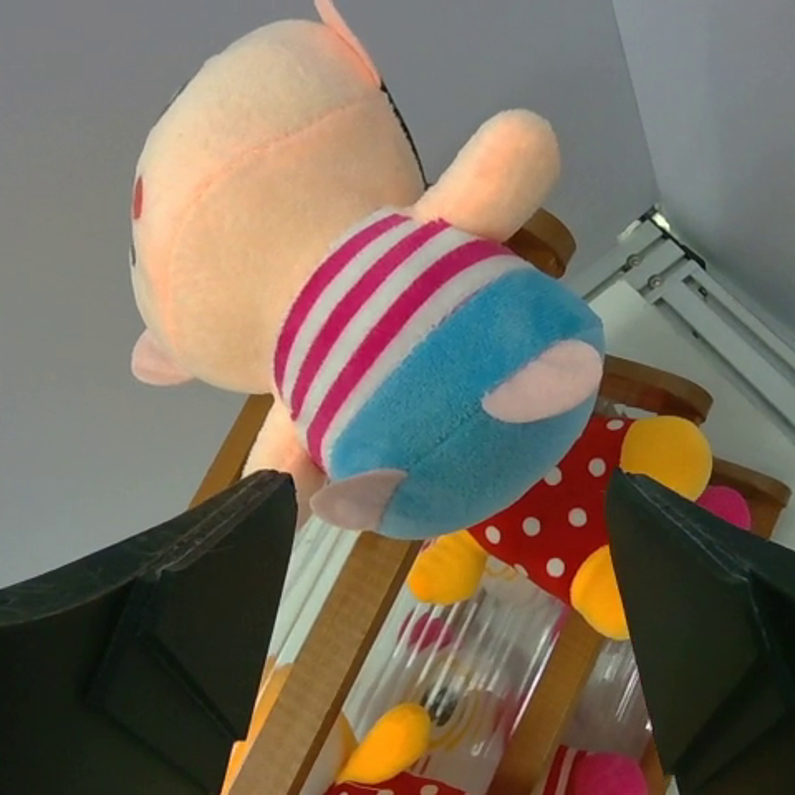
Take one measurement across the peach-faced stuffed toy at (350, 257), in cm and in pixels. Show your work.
Physical span ≈ 14.8 cm
Endpoints: (172, 101), (568, 447)
Span in pixels = √((568 - 172)² + (447 - 101)²) = 526 px
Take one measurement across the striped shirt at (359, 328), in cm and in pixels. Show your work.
Physical span ≈ 6.7 cm
Endpoints: (285, 403), (457, 231)
Span in pixels = √((457 - 285)² + (403 - 231)²) = 243 px
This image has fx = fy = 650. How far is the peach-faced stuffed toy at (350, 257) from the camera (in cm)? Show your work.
Distance from the camera = focal length · physical span / span in pixels = 650 · 14.8 / 526 = 18.3 cm
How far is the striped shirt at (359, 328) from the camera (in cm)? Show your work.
Distance from the camera = focal length · physical span / span in pixels = 650 · 6.7 / 243 = 17.9 cm
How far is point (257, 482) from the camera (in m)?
0.134
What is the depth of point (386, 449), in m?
0.162
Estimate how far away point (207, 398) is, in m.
0.476
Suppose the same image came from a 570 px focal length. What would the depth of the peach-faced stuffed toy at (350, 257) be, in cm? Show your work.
Distance from the camera = focal length · physical span / span in pixels = 570 · 14.8 / 526 = 16.0 cm
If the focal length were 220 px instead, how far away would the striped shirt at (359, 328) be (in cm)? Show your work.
Distance from the camera = focal length · physical span / span in pixels = 220 · 6.7 / 243 = 6.1 cm
